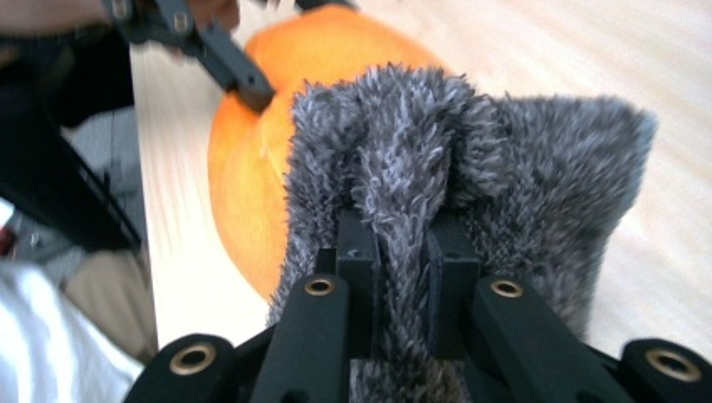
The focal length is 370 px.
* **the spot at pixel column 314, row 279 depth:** 7 centimetres
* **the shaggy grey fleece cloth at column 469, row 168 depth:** 8 centimetres
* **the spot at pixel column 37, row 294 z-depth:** 30 centimetres
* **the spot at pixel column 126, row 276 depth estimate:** 31 centimetres
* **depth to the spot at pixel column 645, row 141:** 9 centimetres
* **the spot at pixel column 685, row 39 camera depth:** 24 centimetres
